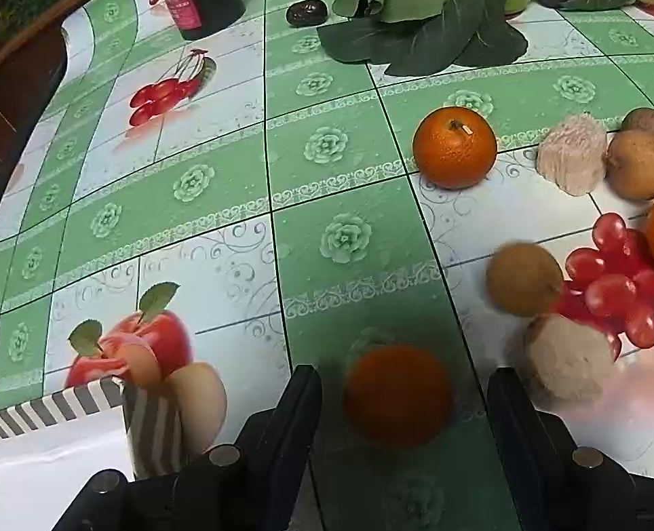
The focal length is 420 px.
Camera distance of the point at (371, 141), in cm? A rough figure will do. roughly 18 cm
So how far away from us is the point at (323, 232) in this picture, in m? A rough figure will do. roughly 0.16 m
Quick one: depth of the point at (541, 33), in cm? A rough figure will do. roughly 20 cm
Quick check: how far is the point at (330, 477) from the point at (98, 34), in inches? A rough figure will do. roughly 19 in
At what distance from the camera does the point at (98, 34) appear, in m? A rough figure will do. roughly 0.36 m
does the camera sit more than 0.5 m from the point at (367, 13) no
